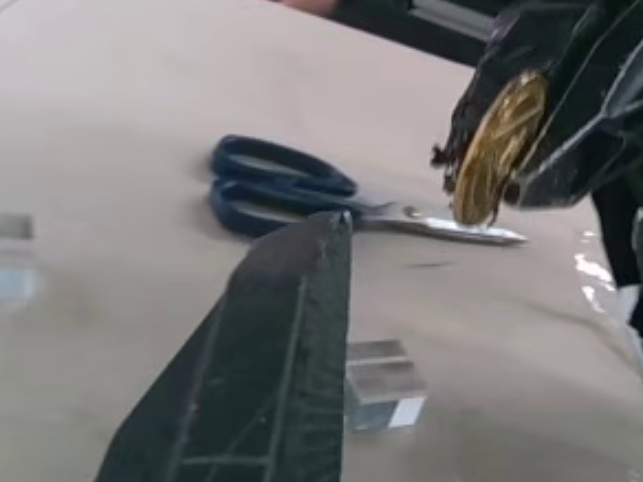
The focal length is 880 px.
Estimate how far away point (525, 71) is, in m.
0.154
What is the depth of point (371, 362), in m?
0.330
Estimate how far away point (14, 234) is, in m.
0.334
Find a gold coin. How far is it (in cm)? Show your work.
Pixel: (509, 126)
Edges: (460, 223), (535, 73)
Apparent size = sqrt((535 - 460)^2 + (223 - 73)^2) = 168 px
Actual size: about 2.8 cm
Distance = focal length * actual size / apparent size = 880 * 2.8 / 168 = 14.7 cm
